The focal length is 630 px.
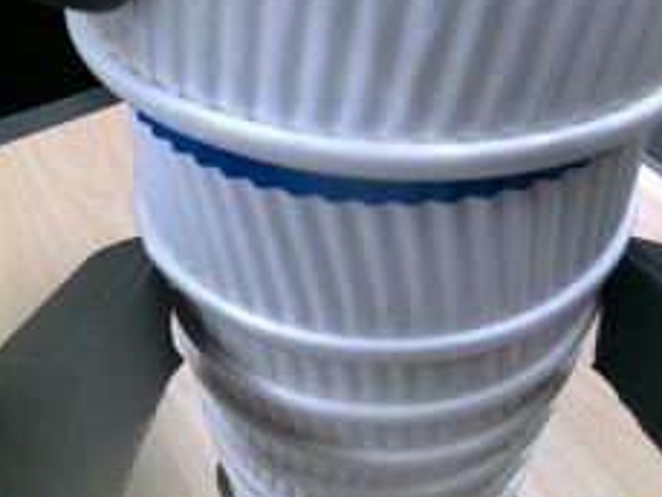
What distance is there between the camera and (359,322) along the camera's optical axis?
64mm

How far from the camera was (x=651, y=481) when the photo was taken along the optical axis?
0.314 metres

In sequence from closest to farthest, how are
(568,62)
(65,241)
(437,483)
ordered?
(568,62)
(437,483)
(65,241)

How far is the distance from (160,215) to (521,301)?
0.133 feet

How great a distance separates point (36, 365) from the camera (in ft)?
0.211

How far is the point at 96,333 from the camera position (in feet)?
0.226

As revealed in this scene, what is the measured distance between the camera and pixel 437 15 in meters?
0.043

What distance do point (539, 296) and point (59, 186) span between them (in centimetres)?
47.1

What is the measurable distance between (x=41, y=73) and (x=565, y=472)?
1.033m

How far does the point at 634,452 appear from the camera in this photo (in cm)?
32.3

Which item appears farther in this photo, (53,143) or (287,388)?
(53,143)

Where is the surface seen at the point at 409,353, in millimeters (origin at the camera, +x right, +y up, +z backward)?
(8, -11, -66)

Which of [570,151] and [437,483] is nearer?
[570,151]

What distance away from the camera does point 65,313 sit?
73 mm

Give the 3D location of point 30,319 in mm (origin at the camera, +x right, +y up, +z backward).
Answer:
(-35, -8, -72)

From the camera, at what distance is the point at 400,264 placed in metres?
0.059

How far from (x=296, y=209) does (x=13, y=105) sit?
1189 millimetres

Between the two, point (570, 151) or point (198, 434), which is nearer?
point (570, 151)

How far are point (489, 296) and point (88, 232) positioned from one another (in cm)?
42.3

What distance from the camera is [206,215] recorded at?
62 mm

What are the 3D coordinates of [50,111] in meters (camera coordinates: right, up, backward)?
(-0.490, 0.240, -1.086)

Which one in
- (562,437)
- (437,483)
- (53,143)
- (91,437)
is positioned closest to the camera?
(91,437)

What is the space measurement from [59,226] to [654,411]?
434 mm
